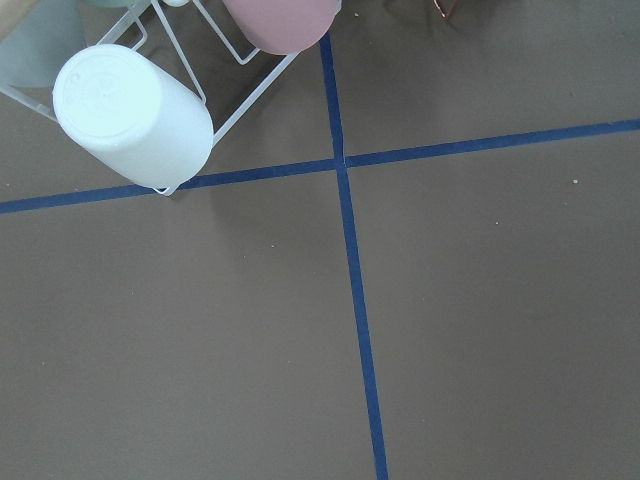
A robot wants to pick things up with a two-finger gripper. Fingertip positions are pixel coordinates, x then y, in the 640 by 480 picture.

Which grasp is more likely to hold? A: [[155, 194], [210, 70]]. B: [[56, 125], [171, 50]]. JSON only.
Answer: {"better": "B", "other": "slips"}

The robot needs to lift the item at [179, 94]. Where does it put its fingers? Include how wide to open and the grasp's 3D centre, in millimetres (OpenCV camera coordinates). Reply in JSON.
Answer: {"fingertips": [[92, 176], [179, 60]], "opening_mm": 84, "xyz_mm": [-106, -72, 268]}

